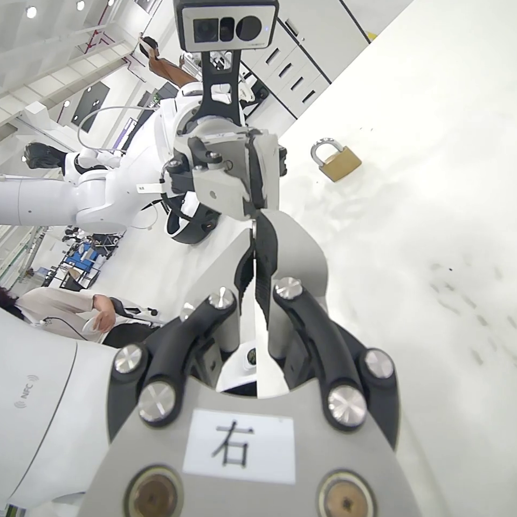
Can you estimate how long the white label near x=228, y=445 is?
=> about 22 mm
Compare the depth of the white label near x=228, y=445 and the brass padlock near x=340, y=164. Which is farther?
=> the brass padlock
